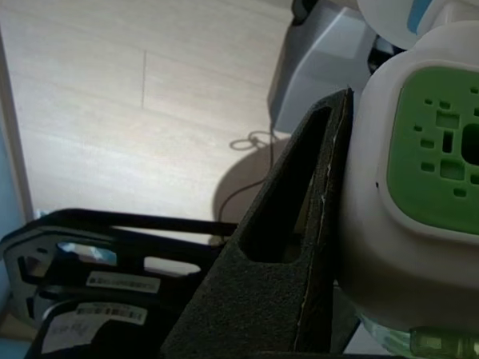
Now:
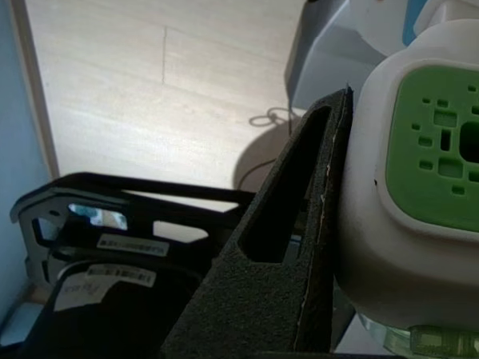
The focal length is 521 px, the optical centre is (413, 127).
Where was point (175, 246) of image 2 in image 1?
[166, 282]
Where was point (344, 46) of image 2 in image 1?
[326, 71]
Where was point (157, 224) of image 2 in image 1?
[148, 260]
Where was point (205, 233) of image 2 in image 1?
[196, 268]
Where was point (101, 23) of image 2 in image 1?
[78, 47]
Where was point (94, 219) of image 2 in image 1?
[83, 256]
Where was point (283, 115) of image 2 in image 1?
[264, 139]
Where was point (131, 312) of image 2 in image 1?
[122, 351]
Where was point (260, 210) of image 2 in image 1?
on the gripper
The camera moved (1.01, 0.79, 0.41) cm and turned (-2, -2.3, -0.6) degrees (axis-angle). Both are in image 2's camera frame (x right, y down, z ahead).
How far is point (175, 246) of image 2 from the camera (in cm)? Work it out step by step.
Same point in image 1: (166, 282)
Lens distortion: small
Without the rotation = (166, 282) rotated by (2, 2.3, 0.6) degrees = (192, 257)
Parallax in x = 192 - 175 = 17 px
Pixels from centre = 192 - 413 = -221 px
Depth = (focal length * move right - pixels from centre * move ahead) / parallax = (521 * 1.01 - (-221) * 0.41) / 17 = (526.21 - (-90.61)) / 17 = 616.82 / 17 = 36.3 cm
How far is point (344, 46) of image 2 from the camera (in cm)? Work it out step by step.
Same point in image 1: (326, 71)
Lens distortion: small
Without the rotation = (326, 71) rotated by (2, 2.3, 0.6) degrees = (348, 52)
Parallax in y = 52 - 46 = 6 px, too small to triangulate
Depth: about 83.3 cm
